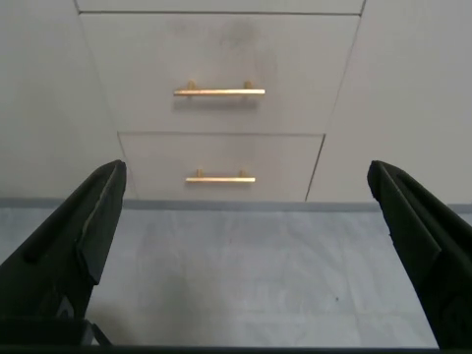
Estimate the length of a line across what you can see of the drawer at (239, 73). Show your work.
Actual span: about 40.5 cm
Edges: (98, 72), (342, 74)
Span in pixels = sqrt((342 - 98)^2 + (74 - 72)^2) = 244 px
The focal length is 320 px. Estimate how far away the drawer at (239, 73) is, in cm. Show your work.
Depth = focal length * actual span / span in pixels = 320 * 40.5 / 244 = 53.1 cm
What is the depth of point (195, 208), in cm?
83.5
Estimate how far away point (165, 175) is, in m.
0.74
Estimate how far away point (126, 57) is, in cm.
51.2
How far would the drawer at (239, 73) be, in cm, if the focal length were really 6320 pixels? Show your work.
Depth = focal length * actual span / span in pixels = 6320 * 40.5 / 244 = 1049.0 cm
